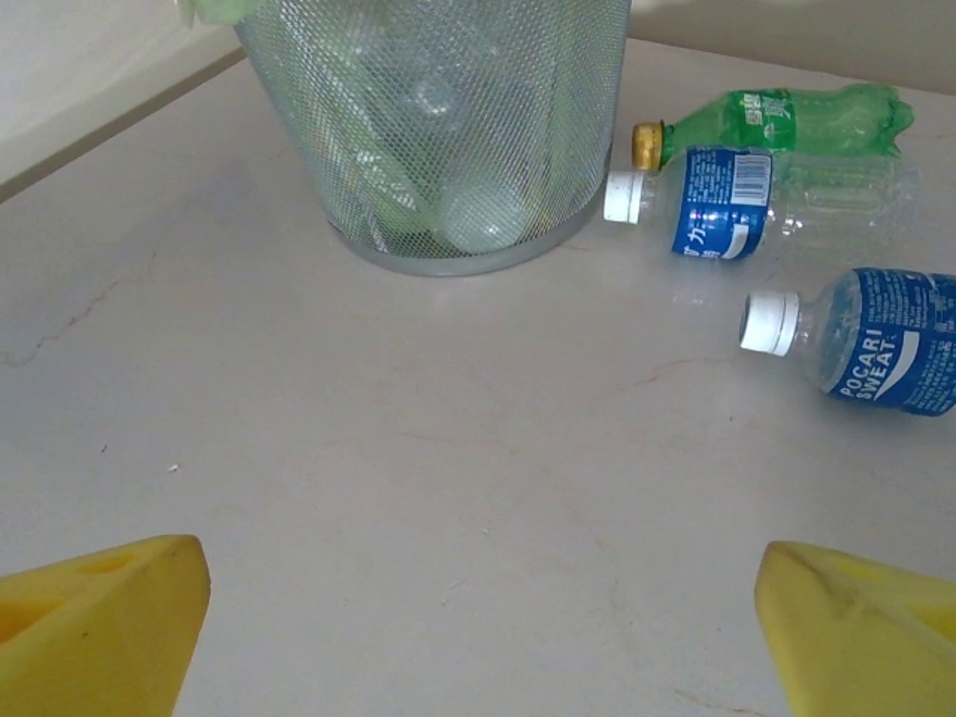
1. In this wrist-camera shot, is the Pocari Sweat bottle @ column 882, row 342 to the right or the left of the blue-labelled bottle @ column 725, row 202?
Right
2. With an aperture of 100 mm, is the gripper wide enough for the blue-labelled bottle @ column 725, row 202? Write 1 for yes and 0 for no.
1
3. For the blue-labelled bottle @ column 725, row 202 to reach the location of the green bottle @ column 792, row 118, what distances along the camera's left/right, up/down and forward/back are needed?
54 mm to the right, 59 mm up and 31 mm forward
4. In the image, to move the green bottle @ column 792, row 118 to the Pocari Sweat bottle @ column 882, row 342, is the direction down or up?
Down
